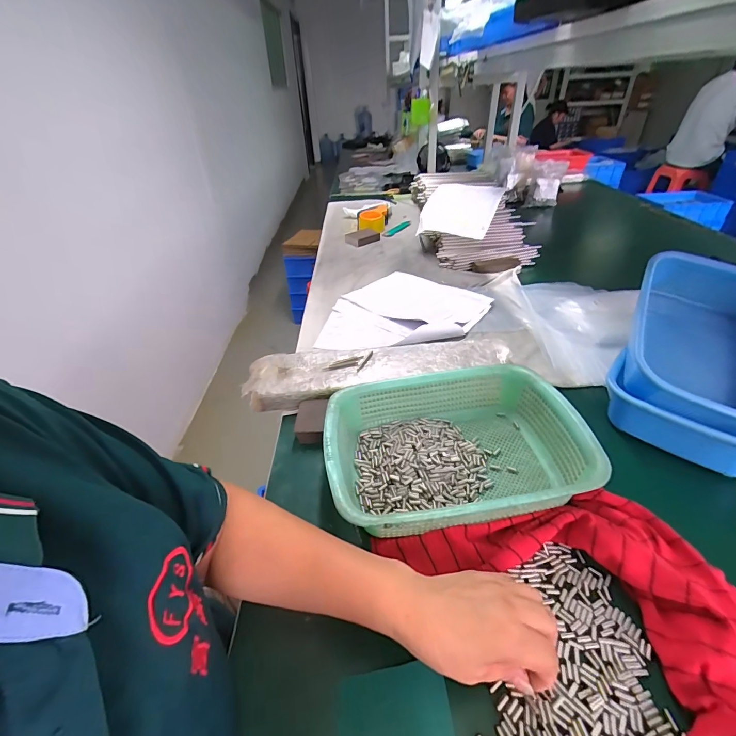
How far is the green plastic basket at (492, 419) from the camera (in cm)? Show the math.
Opposite edges: (325, 473), (589, 426)
Physical size: about 33.6 cm
Apparent size = sqrt((589 - 325)^2 + (473 - 426)^2) = 268 px
Focal length: about 370 px
Distance = focal length * physical size / apparent size = 370 * 33.6 / 268 = 46.4 cm
